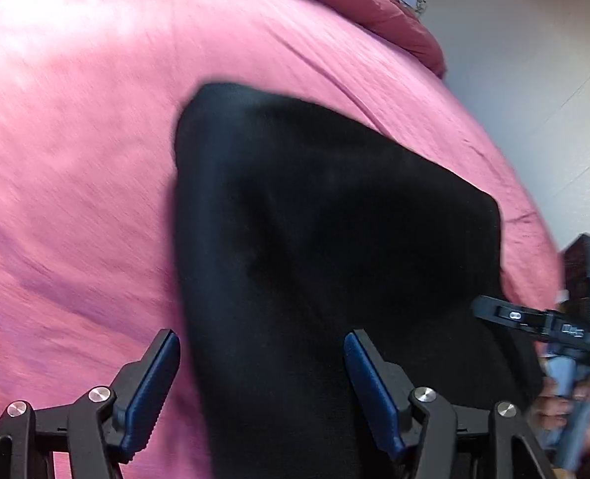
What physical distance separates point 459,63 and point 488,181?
177.4 centimetres

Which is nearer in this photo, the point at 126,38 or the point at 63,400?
the point at 63,400

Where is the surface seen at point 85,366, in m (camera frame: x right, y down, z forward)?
(-0.089, 0.055, 0.100)

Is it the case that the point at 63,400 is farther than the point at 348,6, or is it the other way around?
the point at 348,6

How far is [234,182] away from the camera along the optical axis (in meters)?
0.153

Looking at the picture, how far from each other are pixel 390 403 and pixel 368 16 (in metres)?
1.304

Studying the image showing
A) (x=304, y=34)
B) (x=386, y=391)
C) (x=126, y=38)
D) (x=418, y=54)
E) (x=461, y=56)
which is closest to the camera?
(x=386, y=391)

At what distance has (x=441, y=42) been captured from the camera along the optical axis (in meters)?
1.797

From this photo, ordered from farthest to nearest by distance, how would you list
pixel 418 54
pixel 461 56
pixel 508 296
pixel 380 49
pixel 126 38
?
pixel 461 56
pixel 418 54
pixel 380 49
pixel 508 296
pixel 126 38

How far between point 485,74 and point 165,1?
2.121 meters

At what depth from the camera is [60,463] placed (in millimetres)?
75

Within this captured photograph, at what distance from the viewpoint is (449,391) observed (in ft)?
0.590

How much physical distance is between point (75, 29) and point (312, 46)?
0.369 m

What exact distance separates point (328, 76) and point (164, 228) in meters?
0.341

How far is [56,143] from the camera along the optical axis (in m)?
0.143

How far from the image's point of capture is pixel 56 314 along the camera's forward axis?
103mm

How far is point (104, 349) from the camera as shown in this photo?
10.9cm

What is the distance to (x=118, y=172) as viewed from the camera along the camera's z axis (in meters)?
0.156

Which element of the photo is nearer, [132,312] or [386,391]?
[386,391]

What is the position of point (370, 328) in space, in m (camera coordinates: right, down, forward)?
(0.044, 0.051, 0.168)

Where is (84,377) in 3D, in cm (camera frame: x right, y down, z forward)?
(-8.9, 5.9, 9.8)

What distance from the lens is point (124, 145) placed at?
0.167 metres

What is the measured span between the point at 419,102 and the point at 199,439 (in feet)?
2.314
